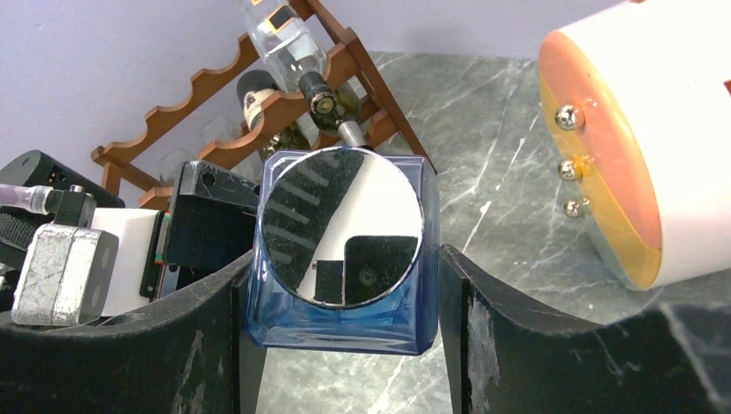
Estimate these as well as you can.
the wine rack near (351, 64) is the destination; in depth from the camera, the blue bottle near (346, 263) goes farther
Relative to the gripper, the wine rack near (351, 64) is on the left.
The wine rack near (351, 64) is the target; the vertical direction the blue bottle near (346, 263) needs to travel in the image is up.
